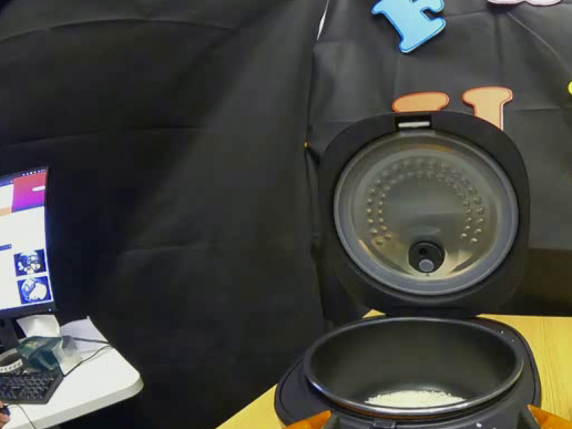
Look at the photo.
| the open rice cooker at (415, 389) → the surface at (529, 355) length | 151 millimetres. |
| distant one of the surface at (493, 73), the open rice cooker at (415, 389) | The surface at (493, 73). |
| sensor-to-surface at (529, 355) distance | 228 millimetres. |
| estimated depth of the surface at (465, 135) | 288 millimetres. |
